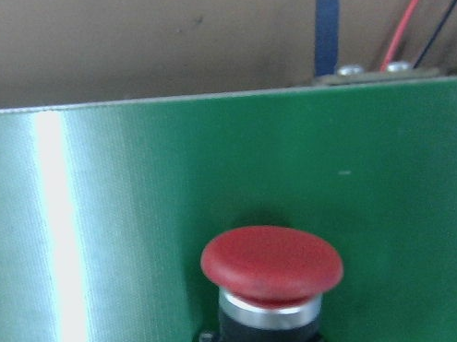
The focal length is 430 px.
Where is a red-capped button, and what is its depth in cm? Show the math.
Location: (274, 266)
Edges: (201, 266), (342, 266)
Size in the image = 342 − 201 = 141 px
Actual size ≈ 4.1 cm
Distance from the camera = focal length × actual size ÷ size in the image = 430 × 4.1 ÷ 141 = 12.5 cm
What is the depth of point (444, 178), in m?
0.135
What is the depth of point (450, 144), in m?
0.132
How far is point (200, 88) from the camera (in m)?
0.196
